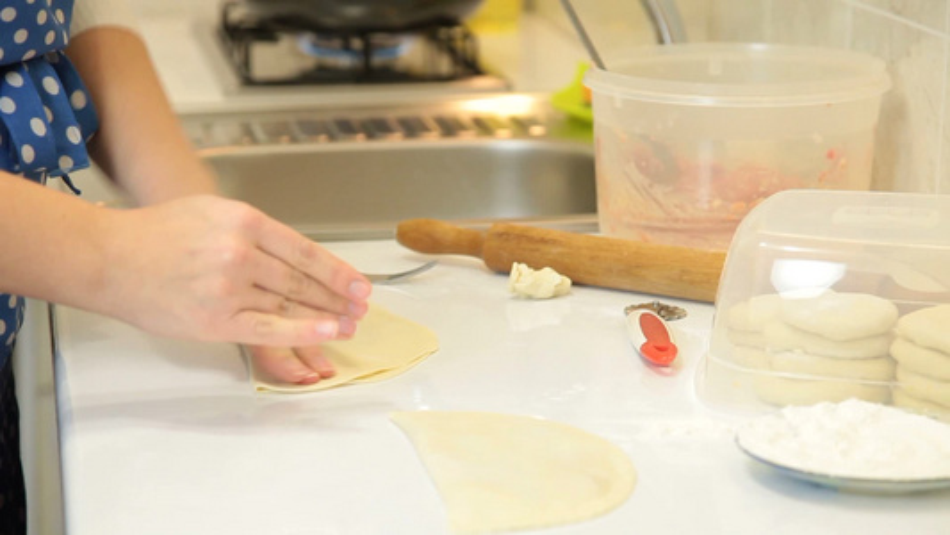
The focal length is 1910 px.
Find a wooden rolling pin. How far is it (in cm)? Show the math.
Location: (574, 255)
Opposite edges: (396, 230), (717, 277)
Apparent size = √((717 − 396)² + (277 − 230)²) = 324 px
Real size ≈ 25.8 cm
Distance from the camera = focal length × real size / apparent size = 1910 × 25.8 / 324 = 152.1 cm
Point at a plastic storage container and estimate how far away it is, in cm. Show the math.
Location: (728, 132)
Opposite edges: (596, 164), (888, 86)
Apparent size = √((888 − 596)² + (164 − 86)²) = 302 px
Real size ≈ 24.7 cm
Distance from the camera = focal length × real size / apparent size = 1910 × 24.7 / 302 = 156.2 cm
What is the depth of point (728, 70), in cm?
170.2
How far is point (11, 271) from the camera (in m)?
1.24
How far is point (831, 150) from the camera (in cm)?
153.2
